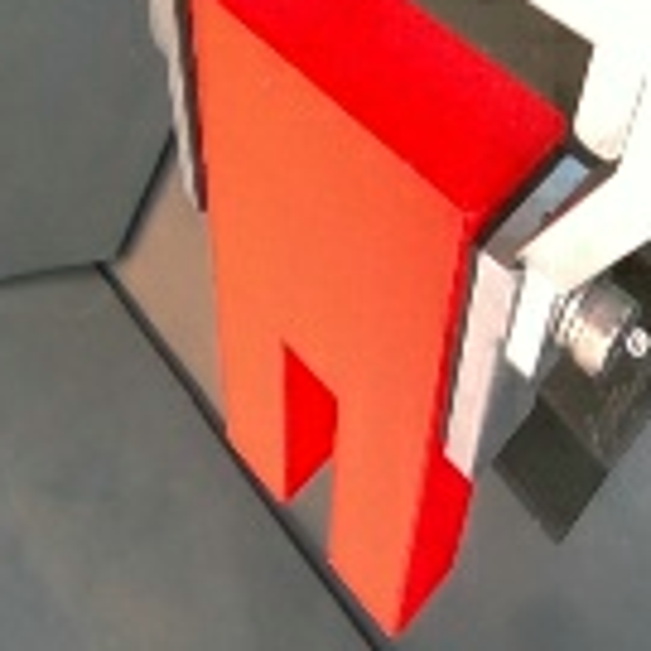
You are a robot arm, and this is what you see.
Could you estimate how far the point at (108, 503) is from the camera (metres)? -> Roughly 0.447m from the viewpoint.
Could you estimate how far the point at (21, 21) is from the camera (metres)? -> Roughly 0.439m from the viewpoint.
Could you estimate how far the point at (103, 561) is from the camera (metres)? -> Roughly 0.433m from the viewpoint.
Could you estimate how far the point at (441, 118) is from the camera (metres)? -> Roughly 0.114m from the viewpoint.
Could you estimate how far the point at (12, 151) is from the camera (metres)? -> Roughly 0.465m from the viewpoint.
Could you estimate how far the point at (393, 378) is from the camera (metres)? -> Roughly 0.132m from the viewpoint.
